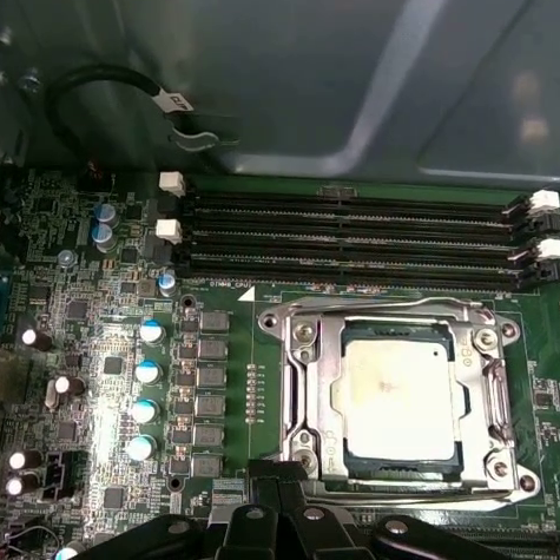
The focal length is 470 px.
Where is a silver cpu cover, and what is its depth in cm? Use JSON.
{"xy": [396, 421], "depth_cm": 16.5}
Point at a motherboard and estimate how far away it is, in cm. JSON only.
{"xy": [158, 388], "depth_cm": 17.3}
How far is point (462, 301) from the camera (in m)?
0.184
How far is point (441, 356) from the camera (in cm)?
17.1
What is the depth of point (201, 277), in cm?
18.6
